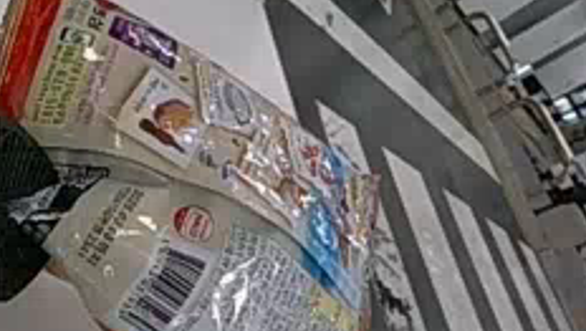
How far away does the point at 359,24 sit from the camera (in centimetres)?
467.5

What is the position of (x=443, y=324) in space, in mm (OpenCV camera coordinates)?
(762, 822, 2869)

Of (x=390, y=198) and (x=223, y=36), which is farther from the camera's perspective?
(x=390, y=198)

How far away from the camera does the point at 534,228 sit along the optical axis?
6.16m

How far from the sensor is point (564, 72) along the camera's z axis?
40.262 ft

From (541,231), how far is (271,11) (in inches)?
174.18

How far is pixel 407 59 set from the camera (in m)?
5.62

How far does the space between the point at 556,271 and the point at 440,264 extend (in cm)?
360.8

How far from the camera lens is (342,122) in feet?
10.33

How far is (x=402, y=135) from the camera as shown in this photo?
13.285 feet

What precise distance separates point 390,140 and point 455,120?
8.355ft

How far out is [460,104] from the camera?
22.494 feet

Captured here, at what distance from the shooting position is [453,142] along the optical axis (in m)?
5.37

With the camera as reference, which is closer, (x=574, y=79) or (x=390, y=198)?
(x=390, y=198)

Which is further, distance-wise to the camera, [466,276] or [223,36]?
[466,276]

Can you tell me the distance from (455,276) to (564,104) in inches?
408.66

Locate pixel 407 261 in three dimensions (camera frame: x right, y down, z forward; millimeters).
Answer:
(585, 503, 2904)

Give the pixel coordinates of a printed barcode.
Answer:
(165, 289)
